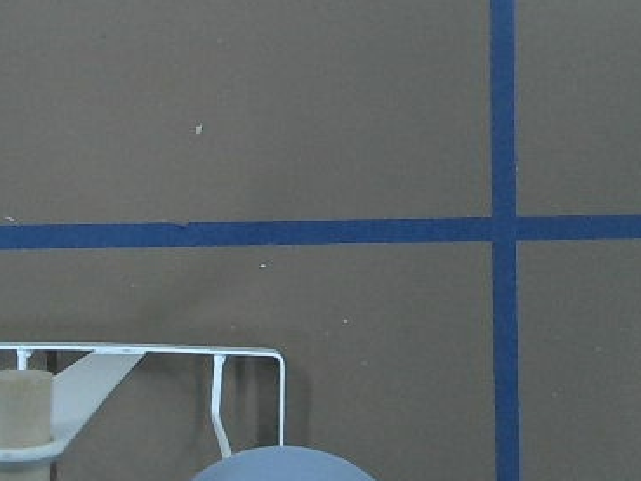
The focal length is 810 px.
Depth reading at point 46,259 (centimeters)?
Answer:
33.0 cm
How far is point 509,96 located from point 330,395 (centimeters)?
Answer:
14.5 cm
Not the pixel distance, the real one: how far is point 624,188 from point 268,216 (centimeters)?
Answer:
14.9 cm
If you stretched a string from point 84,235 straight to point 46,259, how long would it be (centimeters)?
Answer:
1.9 cm
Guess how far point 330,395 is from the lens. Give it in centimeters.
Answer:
33.8 cm
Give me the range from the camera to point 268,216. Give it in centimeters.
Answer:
33.8 cm
